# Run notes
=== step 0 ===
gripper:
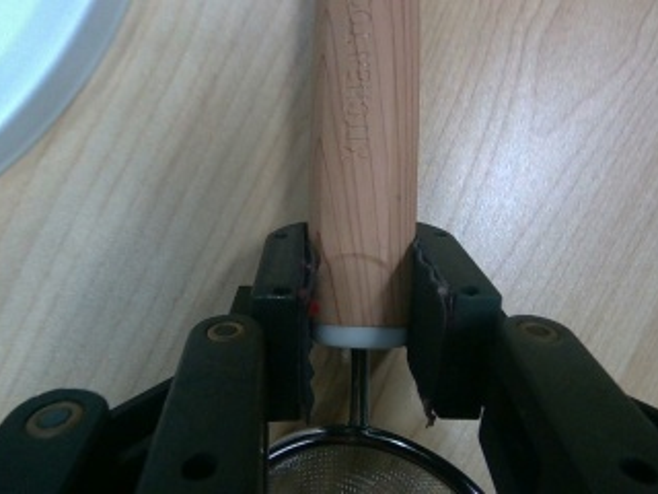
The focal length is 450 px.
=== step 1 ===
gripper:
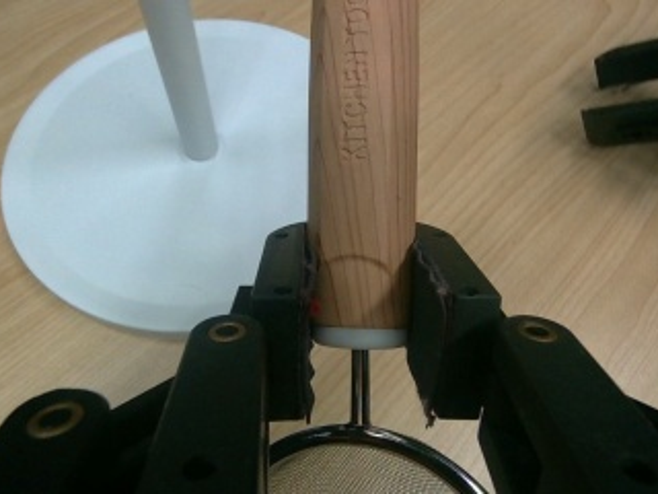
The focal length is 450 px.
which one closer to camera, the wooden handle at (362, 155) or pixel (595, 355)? wooden handle at (362, 155)
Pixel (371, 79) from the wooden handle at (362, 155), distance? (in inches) 0.6
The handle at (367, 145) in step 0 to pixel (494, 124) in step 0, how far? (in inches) 1.8
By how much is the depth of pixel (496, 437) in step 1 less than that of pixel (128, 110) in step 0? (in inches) 1.4
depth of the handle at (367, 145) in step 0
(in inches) 3.3
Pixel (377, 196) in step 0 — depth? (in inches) 3.3
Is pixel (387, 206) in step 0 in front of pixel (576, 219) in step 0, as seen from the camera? yes
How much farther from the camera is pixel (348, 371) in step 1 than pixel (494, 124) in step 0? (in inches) 3.6
